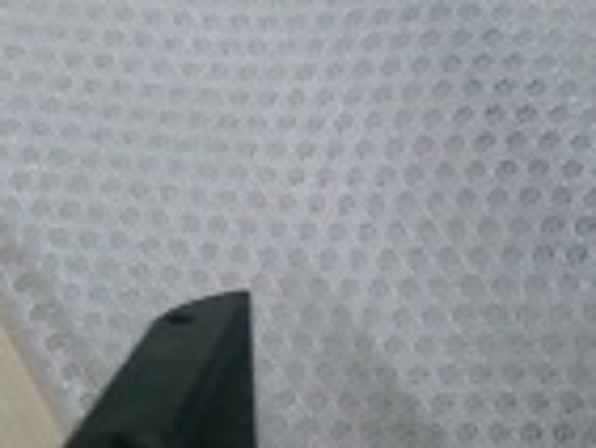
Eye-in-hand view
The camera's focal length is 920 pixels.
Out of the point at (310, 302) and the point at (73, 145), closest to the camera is the point at (310, 302).
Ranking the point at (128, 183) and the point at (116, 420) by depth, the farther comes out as the point at (128, 183).
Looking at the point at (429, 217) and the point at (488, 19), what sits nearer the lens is the point at (429, 217).
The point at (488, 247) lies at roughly eleven centimetres from the camera.
